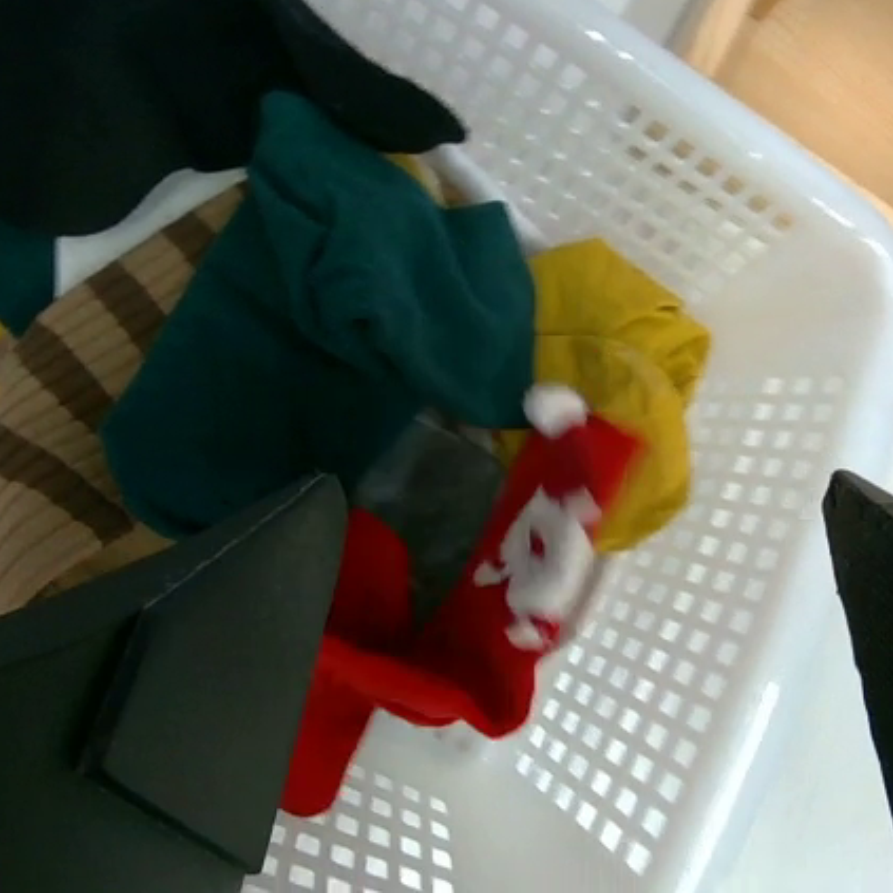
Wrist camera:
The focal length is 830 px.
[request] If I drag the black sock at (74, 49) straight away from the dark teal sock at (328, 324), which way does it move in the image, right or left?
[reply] left
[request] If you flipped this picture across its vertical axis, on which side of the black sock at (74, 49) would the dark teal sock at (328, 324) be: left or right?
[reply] left
